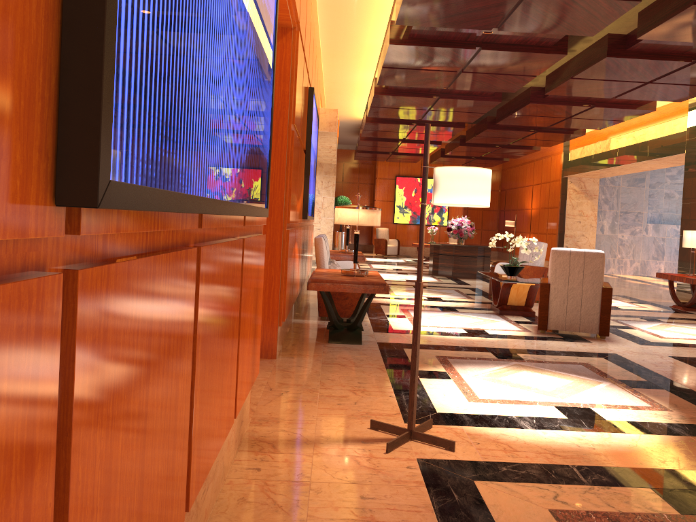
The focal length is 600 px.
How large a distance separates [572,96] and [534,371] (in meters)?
6.50

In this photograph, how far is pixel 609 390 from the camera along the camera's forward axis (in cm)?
439

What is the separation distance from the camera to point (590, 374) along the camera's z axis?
4.84 m

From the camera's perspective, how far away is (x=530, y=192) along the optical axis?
802 inches

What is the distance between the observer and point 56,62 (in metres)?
0.78

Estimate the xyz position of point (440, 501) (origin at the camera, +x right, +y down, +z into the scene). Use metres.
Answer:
(0.38, 1.09, 2.48)

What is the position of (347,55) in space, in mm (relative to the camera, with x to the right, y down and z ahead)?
(-6, -3336, 11070)

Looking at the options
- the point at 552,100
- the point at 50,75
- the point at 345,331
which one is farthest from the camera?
the point at 552,100

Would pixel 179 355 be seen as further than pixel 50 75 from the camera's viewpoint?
Yes

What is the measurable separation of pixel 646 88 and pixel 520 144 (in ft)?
20.9

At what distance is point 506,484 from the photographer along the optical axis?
8.78 feet

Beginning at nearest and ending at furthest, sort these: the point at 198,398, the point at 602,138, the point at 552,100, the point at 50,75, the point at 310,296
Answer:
the point at 50,75, the point at 198,398, the point at 310,296, the point at 552,100, the point at 602,138

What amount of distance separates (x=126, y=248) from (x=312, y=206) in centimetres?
684

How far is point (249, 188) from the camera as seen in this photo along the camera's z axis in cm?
217

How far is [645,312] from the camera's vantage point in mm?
8965

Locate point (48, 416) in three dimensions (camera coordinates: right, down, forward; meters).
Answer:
(-0.40, 0.24, 0.80)

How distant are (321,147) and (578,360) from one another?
8892 millimetres

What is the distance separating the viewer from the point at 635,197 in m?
17.4

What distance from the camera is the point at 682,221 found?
11283mm

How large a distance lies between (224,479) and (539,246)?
7908 mm

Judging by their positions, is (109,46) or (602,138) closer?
(109,46)

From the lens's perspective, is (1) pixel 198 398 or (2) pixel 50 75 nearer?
(2) pixel 50 75

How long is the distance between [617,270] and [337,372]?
1520 centimetres
